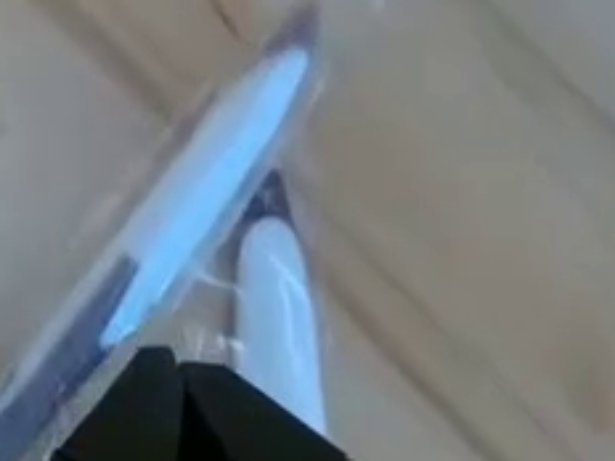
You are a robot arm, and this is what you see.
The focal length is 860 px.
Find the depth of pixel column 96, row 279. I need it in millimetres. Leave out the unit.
136
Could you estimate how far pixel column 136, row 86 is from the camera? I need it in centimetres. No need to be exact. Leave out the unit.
15
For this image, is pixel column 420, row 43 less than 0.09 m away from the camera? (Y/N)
N
